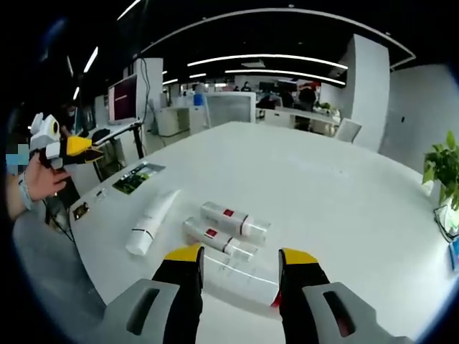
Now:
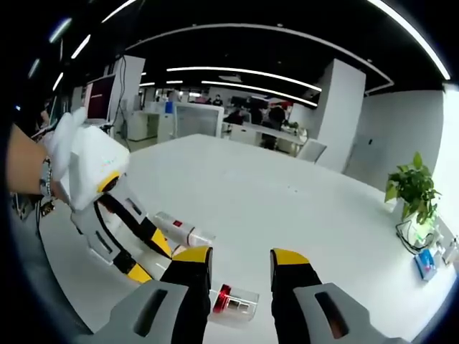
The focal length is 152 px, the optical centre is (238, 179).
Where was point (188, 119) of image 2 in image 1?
[221, 108]
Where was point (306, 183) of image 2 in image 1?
[348, 164]
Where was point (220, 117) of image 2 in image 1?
[253, 102]
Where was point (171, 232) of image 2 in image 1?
[221, 223]
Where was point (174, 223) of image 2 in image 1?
[225, 212]
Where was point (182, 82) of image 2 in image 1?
[206, 74]
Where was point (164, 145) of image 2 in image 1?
[199, 136]
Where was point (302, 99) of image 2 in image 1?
[329, 78]
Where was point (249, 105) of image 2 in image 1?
[278, 89]
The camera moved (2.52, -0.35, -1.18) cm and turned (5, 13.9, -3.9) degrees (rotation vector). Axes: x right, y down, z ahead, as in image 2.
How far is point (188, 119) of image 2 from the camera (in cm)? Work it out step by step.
Same point in image 1: (221, 108)
Lens distortion: too large to triangulate
Estimated depth ≈ 116.4 cm
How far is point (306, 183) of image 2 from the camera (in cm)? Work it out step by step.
Same point in image 1: (348, 164)
Lens distortion: too large to triangulate
Estimated depth ≈ 62.9 cm
